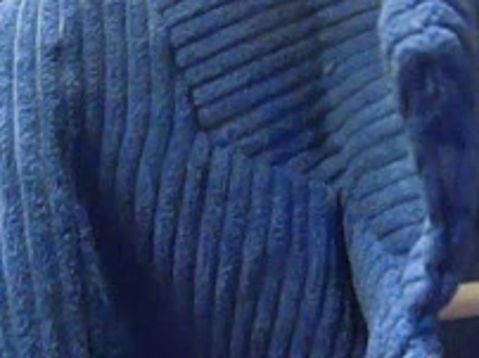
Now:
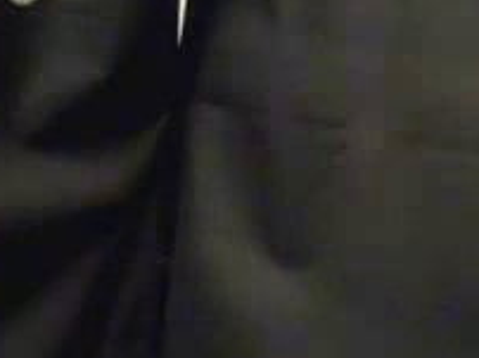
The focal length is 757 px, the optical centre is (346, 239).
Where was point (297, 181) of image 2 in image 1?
hidden
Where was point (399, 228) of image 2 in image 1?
out of view
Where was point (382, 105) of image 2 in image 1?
hidden
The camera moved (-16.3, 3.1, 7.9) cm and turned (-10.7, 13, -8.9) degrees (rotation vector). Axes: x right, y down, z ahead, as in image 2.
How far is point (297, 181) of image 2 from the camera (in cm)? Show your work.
Same point in image 1: hidden, so can't triangulate
Depth: about 71.9 cm
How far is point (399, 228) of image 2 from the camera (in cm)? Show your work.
Same point in image 1: out of view, so can't triangulate
Depth: about 68.6 cm
